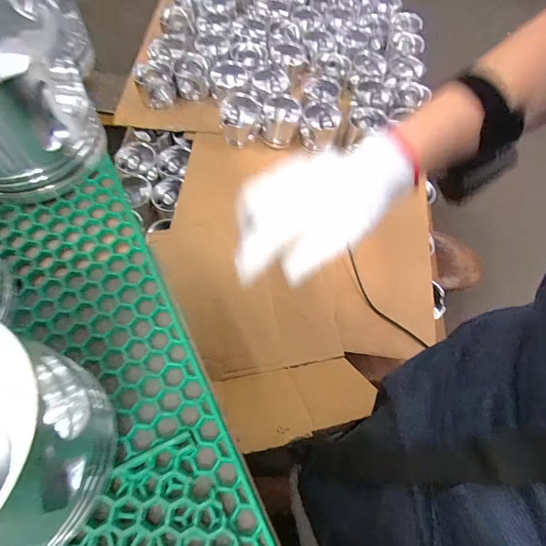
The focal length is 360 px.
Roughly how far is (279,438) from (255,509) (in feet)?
0.913

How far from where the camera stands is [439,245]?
0.880 metres

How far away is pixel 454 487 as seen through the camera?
0.845ft

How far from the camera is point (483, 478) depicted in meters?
0.237

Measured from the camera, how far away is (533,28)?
279mm

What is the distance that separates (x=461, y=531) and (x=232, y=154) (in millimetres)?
752

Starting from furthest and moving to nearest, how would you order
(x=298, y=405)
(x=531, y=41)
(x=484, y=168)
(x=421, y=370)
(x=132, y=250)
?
(x=298, y=405) > (x=421, y=370) > (x=484, y=168) > (x=531, y=41) > (x=132, y=250)

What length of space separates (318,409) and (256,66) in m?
0.788

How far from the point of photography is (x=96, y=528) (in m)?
0.152

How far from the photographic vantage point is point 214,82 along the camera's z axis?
0.814 meters

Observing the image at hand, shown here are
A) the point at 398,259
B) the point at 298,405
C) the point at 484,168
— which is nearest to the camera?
the point at 484,168

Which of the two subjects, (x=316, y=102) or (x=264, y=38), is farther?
(x=264, y=38)

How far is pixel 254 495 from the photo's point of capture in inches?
6.41

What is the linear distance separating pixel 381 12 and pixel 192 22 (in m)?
0.530

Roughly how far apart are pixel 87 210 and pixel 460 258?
84.8 centimetres

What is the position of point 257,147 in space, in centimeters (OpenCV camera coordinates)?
(-3.6, -28.8, 82.5)

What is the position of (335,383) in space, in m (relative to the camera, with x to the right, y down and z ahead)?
(0.097, 0.171, 0.554)

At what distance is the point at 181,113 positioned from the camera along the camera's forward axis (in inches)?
33.50

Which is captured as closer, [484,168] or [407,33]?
[484,168]

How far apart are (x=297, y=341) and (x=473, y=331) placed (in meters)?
0.340

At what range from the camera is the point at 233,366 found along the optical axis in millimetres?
623

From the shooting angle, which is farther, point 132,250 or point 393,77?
point 393,77

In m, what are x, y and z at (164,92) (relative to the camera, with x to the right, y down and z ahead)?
(-0.248, -0.413, 0.823)
